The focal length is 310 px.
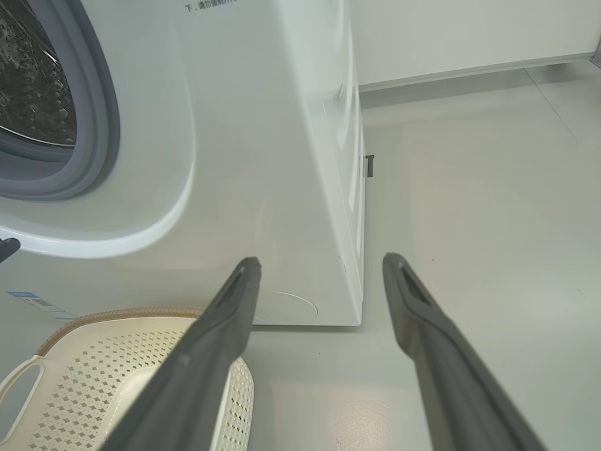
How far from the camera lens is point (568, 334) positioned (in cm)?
36.9

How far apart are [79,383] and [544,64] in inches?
43.16

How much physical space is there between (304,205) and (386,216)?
14.47 inches

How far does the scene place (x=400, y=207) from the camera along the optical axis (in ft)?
1.935

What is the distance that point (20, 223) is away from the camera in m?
0.379

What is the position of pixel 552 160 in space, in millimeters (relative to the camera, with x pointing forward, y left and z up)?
(559, -496, 129)

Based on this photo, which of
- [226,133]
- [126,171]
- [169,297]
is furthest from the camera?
[169,297]

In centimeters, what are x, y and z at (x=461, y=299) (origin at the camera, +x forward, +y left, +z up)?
(43.9, -23.9, -11.0)

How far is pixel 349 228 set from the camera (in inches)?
12.98

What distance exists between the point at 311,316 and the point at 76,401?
0.365 metres

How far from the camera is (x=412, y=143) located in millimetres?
695

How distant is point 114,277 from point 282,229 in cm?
27.3

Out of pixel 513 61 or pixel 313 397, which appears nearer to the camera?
pixel 313 397

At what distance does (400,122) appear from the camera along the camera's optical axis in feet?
2.478

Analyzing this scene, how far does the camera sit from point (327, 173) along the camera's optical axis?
0.239 meters

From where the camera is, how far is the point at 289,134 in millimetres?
203

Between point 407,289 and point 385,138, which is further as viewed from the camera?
point 385,138

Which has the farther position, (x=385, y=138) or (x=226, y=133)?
(x=385, y=138)

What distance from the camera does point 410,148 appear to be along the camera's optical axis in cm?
68.9

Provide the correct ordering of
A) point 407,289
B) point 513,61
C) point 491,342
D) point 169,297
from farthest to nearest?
1. point 513,61
2. point 169,297
3. point 491,342
4. point 407,289

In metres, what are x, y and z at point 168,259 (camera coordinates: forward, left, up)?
(0.360, 0.150, -0.038)

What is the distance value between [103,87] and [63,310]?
0.485 meters

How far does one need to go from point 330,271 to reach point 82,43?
0.271m
